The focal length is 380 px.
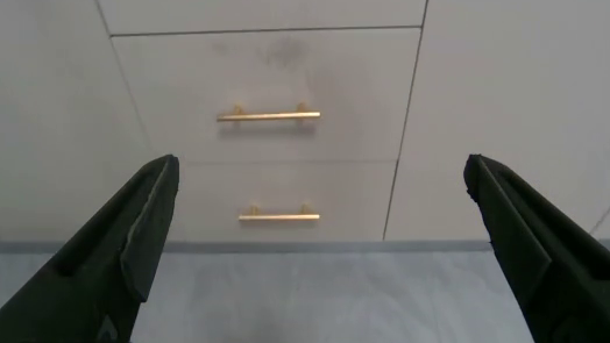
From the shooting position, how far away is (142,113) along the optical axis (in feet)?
1.827

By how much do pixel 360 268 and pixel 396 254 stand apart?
0.087 meters

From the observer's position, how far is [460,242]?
0.808m

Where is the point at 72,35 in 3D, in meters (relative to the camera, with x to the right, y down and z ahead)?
(-0.294, -0.173, 0.468)

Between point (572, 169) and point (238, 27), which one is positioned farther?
point (572, 169)

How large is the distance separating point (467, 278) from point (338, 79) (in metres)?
0.504

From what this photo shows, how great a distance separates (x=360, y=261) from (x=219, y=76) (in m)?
0.491

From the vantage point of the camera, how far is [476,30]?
478mm

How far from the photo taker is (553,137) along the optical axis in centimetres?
60.7

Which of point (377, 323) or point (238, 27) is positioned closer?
point (238, 27)

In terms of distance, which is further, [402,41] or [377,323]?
[377,323]

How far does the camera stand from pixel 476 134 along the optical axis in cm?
60.0

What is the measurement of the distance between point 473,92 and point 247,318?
562mm

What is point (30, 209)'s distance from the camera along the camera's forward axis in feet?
2.444

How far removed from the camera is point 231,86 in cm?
52.7

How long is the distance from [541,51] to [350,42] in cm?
25.3

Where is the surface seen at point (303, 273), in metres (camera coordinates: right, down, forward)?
(-0.005, 0.214, 0.791)

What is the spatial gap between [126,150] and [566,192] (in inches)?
30.83

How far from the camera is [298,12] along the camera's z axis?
0.457m

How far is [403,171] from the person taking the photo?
654 millimetres

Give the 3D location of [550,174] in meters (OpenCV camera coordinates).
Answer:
(0.428, 0.006, 0.668)
